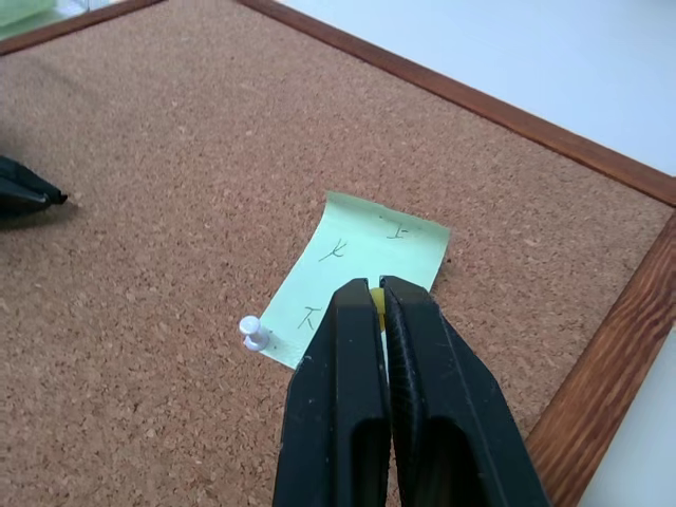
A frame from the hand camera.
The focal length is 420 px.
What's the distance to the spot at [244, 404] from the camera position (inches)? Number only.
5.1
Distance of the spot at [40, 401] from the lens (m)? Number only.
0.131
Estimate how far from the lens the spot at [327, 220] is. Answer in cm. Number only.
17.6
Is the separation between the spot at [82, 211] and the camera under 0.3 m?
yep
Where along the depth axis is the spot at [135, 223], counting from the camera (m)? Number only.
0.177
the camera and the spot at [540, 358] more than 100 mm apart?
yep
